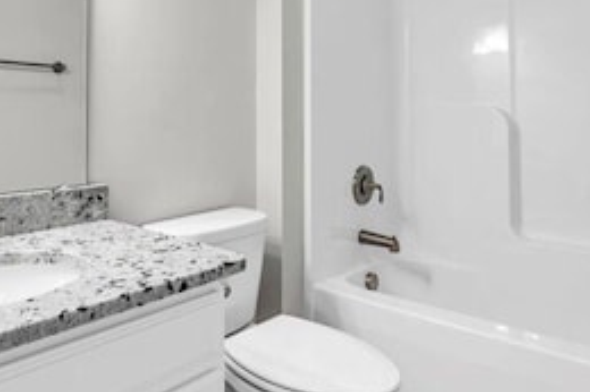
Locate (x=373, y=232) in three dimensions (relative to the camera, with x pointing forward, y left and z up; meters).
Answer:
(2.38, -0.31, -0.13)

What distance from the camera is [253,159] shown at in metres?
1.96

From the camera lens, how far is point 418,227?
2.54 m

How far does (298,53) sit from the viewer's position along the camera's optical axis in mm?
1942

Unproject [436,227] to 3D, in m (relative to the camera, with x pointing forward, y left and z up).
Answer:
(2.49, -0.60, -0.12)

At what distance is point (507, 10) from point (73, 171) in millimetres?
1808

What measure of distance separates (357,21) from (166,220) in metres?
1.17

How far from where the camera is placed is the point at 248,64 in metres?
1.89

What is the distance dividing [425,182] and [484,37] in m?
0.66

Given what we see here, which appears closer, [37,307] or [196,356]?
[37,307]

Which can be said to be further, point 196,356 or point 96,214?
point 96,214

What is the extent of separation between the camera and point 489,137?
231cm

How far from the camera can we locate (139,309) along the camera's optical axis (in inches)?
37.1

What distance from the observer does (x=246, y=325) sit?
179 cm

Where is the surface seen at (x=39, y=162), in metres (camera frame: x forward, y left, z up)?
(1.31, 0.65, 0.09)

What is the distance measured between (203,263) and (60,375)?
0.33 meters

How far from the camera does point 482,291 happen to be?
7.79 ft

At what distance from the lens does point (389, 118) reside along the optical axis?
98.6 inches

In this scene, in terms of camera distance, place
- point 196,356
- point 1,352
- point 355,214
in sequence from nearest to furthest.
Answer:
point 1,352, point 196,356, point 355,214

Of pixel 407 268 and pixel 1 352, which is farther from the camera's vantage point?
pixel 407 268

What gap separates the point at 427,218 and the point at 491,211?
0.88 feet

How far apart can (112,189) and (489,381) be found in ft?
4.04

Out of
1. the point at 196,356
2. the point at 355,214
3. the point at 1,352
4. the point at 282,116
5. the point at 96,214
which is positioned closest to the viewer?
the point at 1,352
